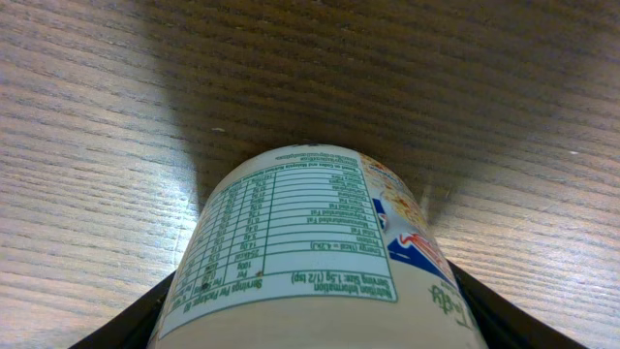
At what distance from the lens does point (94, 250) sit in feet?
0.361

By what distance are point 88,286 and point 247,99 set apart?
0.101 metres

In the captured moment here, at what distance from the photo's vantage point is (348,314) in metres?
0.047

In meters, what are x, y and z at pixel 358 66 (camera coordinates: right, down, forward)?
(0.013, -0.027, 0.078)

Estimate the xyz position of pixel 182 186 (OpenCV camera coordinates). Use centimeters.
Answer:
(-3.8, 0.4, 9.6)

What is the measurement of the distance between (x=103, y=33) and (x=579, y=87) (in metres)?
0.121

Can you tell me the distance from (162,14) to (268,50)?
2.5cm

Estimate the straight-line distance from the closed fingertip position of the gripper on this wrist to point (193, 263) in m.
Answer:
0.041

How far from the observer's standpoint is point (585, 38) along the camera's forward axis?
0.076 m

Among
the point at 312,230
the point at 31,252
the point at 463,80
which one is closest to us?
the point at 312,230

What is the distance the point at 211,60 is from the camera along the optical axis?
77 millimetres

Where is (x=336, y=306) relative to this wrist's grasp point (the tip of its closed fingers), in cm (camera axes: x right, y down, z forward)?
(0.5, -1.4, -4.7)

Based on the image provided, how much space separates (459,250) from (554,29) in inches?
2.89

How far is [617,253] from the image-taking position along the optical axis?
0.376 ft

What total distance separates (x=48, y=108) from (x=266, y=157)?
2.33 inches

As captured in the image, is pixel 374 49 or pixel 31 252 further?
pixel 31 252

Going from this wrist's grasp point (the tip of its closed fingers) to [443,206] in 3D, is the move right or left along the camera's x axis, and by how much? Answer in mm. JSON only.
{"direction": "right", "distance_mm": 45}

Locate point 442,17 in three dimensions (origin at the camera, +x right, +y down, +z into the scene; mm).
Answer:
(32, -36, 73)

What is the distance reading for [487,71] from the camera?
7.9cm

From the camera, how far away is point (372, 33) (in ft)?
0.244

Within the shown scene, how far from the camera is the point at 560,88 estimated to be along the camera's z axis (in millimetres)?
82

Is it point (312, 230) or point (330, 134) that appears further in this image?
point (330, 134)

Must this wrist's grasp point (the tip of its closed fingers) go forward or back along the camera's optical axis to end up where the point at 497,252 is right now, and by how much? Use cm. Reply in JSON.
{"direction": "forward", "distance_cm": 1.9}

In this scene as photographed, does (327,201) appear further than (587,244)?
No

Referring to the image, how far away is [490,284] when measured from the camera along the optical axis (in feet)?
0.404

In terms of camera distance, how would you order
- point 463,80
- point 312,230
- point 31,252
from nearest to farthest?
1. point 312,230
2. point 463,80
3. point 31,252
